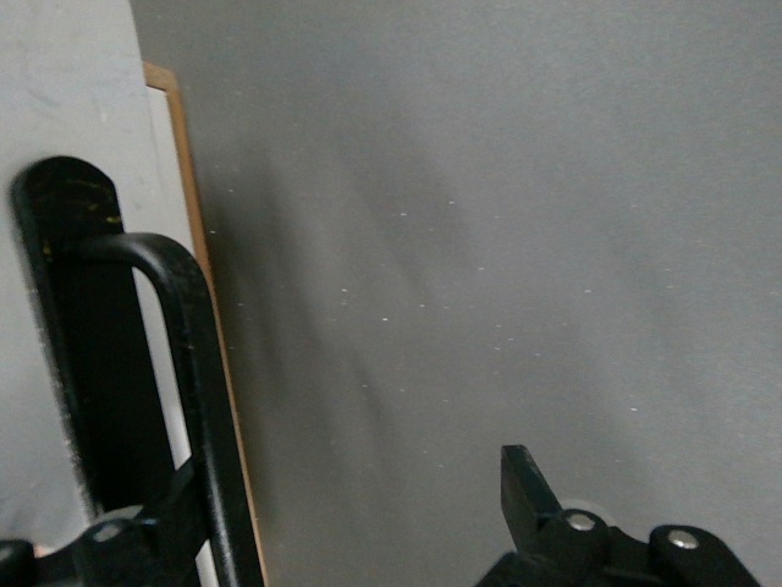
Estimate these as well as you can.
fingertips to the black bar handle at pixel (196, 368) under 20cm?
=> Yes
